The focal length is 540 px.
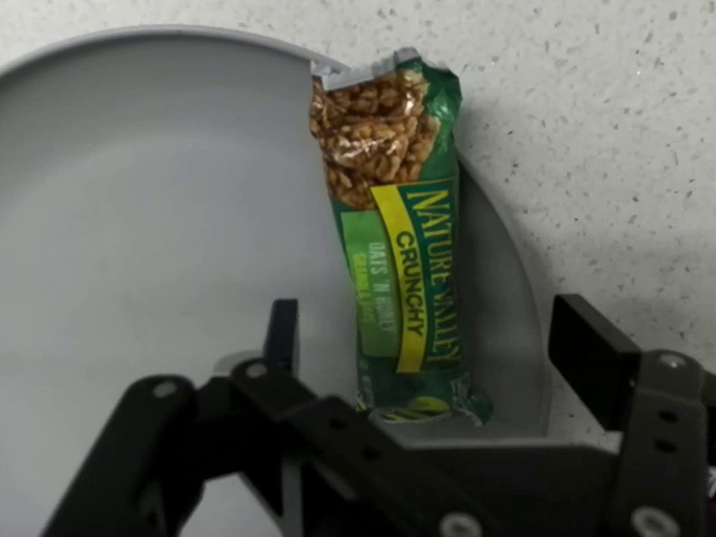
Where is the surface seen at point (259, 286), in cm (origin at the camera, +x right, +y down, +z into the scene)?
(-3.8, 0.7, 20.7)

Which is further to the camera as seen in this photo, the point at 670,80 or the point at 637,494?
the point at 670,80

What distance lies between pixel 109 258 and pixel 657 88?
0.676ft

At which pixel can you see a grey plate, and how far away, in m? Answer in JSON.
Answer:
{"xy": [66, 253], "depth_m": 0.201}

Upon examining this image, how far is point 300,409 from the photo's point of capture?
0.10 metres

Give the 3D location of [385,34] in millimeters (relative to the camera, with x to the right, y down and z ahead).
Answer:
(9, -80, 186)

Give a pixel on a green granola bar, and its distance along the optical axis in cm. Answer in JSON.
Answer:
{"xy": [403, 253], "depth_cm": 17.1}

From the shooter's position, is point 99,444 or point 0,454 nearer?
point 99,444

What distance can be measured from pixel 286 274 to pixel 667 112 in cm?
14.6

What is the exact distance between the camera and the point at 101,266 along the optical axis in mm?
203

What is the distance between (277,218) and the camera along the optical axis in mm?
200

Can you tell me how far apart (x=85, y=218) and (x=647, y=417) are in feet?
0.62

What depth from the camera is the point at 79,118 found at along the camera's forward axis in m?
0.18

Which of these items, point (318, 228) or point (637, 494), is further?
point (318, 228)

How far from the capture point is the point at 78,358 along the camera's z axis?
0.700 feet

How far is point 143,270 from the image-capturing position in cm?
20.4

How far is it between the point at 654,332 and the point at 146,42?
0.21 m

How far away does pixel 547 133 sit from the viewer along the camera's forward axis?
0.644 ft

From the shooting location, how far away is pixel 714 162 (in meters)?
0.20
